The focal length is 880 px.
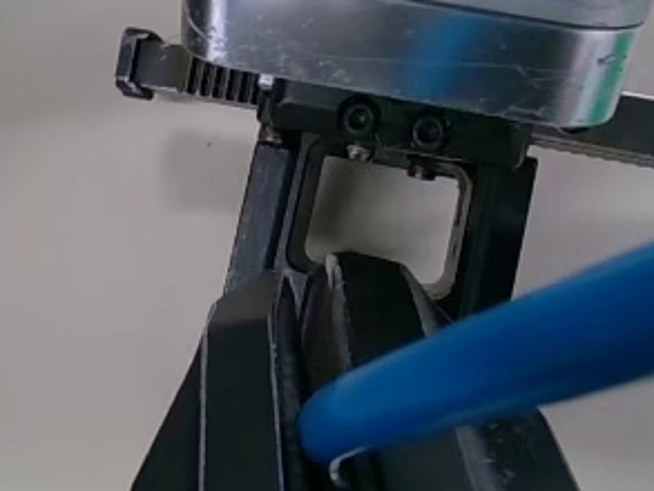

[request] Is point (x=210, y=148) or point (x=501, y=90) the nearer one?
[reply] Point (x=501, y=90)
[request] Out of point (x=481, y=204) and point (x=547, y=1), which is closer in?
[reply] Point (x=547, y=1)
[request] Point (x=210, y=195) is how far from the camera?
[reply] About 18.5 centimetres
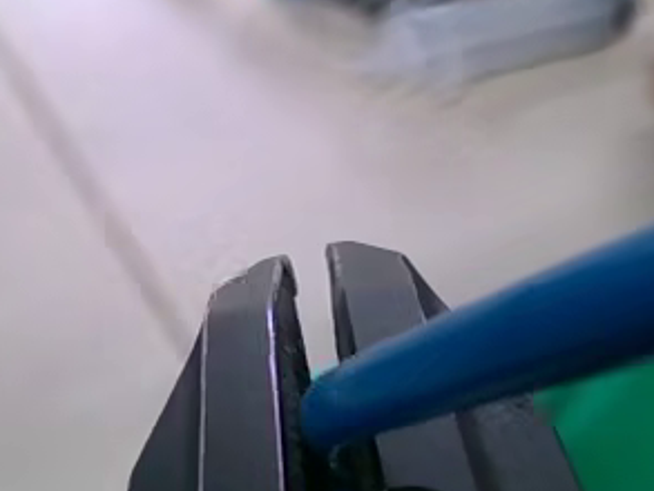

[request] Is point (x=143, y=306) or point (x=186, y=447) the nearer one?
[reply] Point (x=186, y=447)
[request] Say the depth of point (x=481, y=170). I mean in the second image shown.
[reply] About 42.1 centimetres
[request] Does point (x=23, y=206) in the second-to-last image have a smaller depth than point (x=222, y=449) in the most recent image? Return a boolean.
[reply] False
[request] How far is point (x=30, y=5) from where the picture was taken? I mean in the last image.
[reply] About 41.2 centimetres
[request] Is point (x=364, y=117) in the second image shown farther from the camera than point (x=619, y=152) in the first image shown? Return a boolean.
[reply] True
